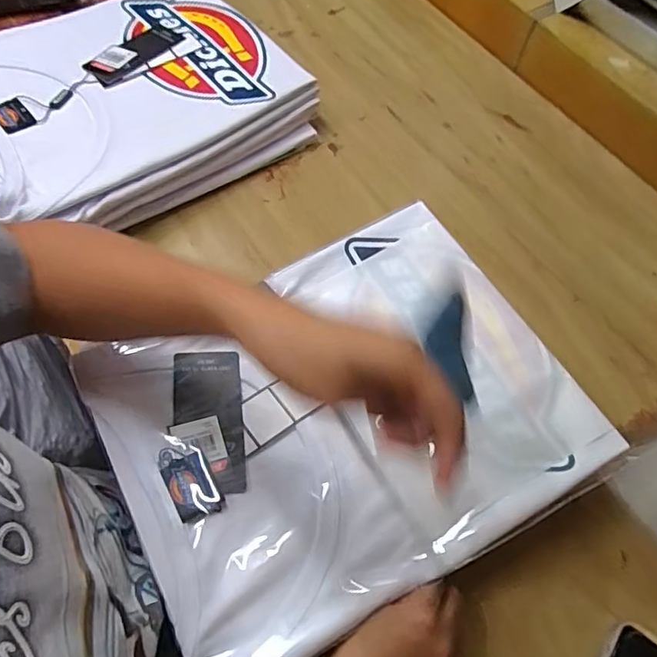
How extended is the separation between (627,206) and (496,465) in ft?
1.193

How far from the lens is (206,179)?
551mm

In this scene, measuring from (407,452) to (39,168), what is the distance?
41.5cm

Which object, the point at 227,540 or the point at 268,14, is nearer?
the point at 227,540

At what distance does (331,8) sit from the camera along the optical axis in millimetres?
720

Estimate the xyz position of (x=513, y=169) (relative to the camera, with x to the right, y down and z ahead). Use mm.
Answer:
(205, -178, 605)

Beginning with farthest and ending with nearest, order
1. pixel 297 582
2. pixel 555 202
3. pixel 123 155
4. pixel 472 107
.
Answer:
1. pixel 472 107
2. pixel 555 202
3. pixel 123 155
4. pixel 297 582

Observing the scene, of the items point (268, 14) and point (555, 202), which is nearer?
point (555, 202)

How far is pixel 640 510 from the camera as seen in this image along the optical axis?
1.409ft

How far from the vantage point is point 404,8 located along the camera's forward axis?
749 millimetres

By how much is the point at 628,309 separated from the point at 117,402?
1.546ft

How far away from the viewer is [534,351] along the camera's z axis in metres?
0.406

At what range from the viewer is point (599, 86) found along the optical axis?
597mm

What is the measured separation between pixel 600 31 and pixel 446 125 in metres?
0.204

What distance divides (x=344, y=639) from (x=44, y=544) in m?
0.197

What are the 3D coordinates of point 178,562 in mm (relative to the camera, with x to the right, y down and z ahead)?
(-97, 150, 333)

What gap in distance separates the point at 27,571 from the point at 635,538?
1.400 ft

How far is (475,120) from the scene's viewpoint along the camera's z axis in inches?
25.18

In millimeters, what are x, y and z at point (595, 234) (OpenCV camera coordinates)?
(277, -97, 563)

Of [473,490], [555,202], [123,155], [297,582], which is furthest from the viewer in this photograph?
[555,202]

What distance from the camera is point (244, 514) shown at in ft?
1.166

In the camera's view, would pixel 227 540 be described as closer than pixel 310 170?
Yes

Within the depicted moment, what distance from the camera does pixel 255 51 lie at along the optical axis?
0.594 m
